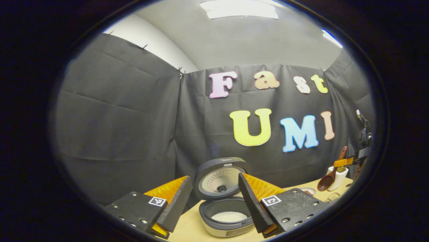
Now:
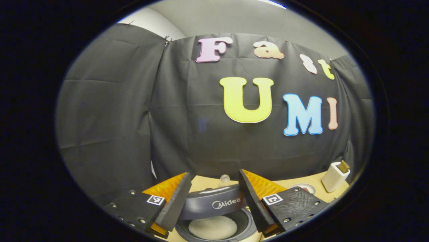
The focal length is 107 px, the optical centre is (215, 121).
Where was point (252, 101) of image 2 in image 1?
[255, 128]
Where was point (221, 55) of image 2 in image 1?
[229, 91]
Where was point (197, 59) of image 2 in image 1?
[210, 95]
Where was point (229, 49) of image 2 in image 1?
[234, 84]
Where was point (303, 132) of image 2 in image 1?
[300, 147]
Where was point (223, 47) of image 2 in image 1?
[230, 82]
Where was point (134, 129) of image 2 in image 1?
[162, 152]
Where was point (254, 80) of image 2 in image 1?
[256, 111]
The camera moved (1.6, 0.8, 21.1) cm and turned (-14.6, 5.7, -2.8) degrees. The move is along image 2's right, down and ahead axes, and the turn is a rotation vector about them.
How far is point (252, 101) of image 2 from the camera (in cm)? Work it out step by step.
In image 1: (255, 128)
Lens distortion: too large to triangulate
Depth by eye ≈ 60.9 cm
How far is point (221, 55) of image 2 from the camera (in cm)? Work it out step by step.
In image 1: (229, 91)
Lens distortion: too large to triangulate
Depth by eye ≈ 67.1 cm
